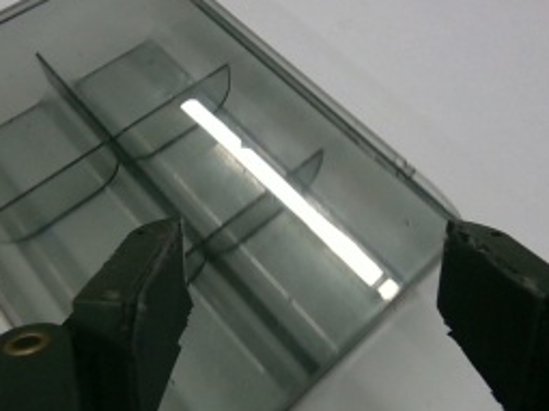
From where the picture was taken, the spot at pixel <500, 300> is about 8 cm away.
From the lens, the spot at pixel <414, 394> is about 17 cm away.
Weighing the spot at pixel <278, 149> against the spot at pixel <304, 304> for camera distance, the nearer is the spot at pixel <304, 304>.
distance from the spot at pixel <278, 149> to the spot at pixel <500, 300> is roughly 15 cm
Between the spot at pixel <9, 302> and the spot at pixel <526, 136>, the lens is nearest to the spot at pixel <9, 302>.
